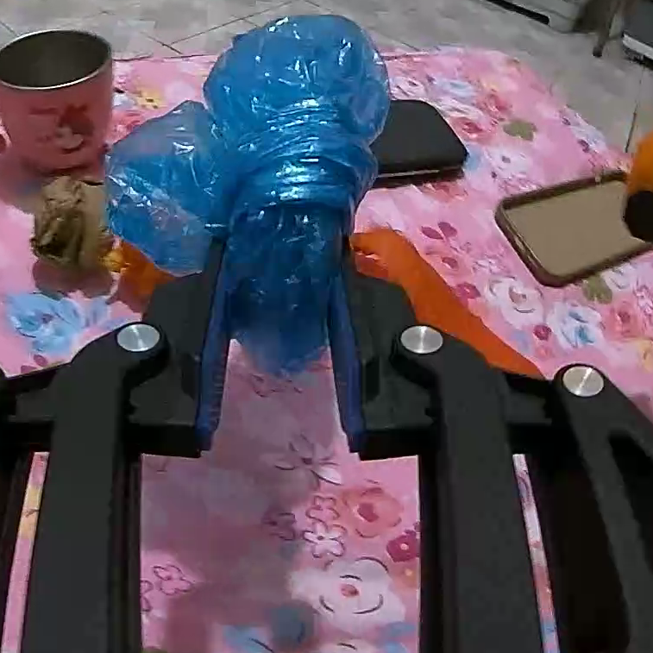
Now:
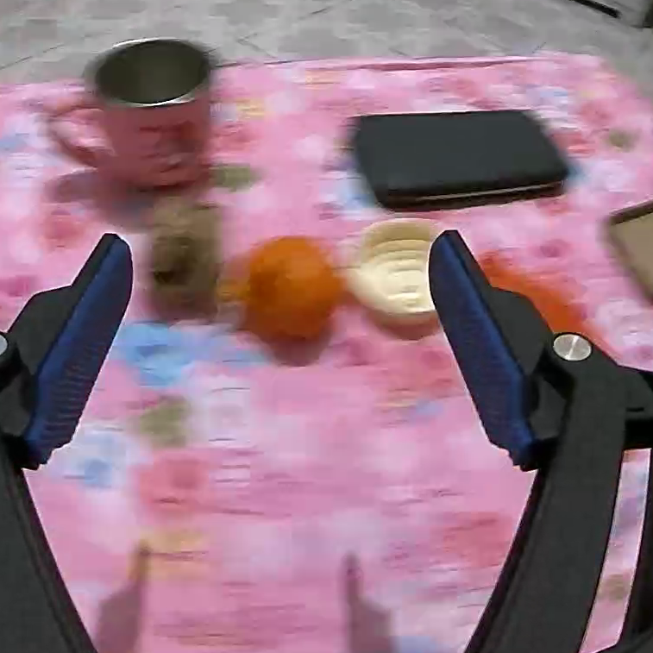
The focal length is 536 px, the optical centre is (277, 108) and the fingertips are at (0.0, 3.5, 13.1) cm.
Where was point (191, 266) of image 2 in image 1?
[81, 240]
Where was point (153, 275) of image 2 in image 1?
[44, 248]
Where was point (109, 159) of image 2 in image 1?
[11, 142]
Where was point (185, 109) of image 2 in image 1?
[76, 93]
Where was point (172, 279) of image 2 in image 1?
[62, 252]
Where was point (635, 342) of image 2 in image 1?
[525, 322]
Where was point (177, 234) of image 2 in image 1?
[66, 208]
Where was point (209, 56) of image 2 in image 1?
[110, 47]
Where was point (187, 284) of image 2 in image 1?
[77, 257]
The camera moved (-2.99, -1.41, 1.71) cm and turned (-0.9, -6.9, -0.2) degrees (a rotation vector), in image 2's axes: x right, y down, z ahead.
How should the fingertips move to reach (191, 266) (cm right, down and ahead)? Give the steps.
Same point in image 1: (81, 240)
Lens distortion: too large to triangulate
Depth by eye: about 23.9 cm
Right of the camera: about -4.0 cm
Down from the camera: about 7.4 cm
From the fingertips = (right, down, depth) - fingertips = (-4.0, 7.4, 23.9) - (0.0, 3.5, 13.1) = (-4.0, 3.9, 10.8) cm
Is that point where the fingertips would close? no
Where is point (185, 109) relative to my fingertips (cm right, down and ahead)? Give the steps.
Same point in image 1: (76, 93)
Lens distortion: too large to triangulate
Depth by eye: about 28.3 cm
Right of the camera = (x - centre x) * depth / focal length = (185 - 277) * 28.3 / 536 = -4.9 cm
Down from the camera = (y - centre y) * depth / focal length = (109 - 108) * 28.3 / 536 = 0.1 cm
From the fingertips = (right, down, depth) - fingertips = (-4.9, 0.1, 28.3) - (0.0, 3.5, 13.1) = (-4.9, -3.4, 15.2) cm
Is that point where the fingertips would close? no
